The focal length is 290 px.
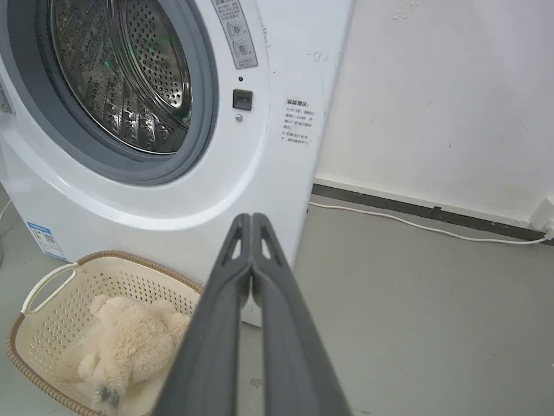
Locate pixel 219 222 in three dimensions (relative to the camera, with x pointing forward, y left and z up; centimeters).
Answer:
(42.0, 8.9, -2.1)

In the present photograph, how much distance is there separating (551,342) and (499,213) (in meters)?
0.369

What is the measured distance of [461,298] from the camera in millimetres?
744

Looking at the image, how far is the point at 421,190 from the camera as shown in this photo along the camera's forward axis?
913mm

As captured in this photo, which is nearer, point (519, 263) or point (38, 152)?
point (38, 152)

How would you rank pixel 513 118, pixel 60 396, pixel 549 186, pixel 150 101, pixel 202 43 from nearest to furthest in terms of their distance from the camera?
1. pixel 202 43
2. pixel 60 396
3. pixel 150 101
4. pixel 513 118
5. pixel 549 186

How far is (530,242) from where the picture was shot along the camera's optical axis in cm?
91.0

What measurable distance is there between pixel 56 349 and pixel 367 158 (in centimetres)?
89.4

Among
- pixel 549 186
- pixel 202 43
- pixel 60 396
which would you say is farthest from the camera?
pixel 549 186

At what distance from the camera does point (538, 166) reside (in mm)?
803

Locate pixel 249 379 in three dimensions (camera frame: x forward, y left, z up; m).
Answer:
(0.526, 0.052, -0.323)

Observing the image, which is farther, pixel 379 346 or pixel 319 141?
pixel 379 346

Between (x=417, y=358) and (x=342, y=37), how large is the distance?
0.633 metres

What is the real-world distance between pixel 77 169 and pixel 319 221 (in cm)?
67.0

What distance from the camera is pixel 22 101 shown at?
15.40 inches

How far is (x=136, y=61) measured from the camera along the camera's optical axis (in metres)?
0.408

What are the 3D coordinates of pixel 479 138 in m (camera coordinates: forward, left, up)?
(0.792, -0.532, 0.184)

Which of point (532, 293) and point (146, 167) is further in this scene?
point (532, 293)

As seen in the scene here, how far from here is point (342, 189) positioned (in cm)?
96.5

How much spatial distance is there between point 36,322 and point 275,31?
0.553m

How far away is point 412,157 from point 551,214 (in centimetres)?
40.9

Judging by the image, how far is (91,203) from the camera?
488mm

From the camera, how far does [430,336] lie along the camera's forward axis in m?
0.657
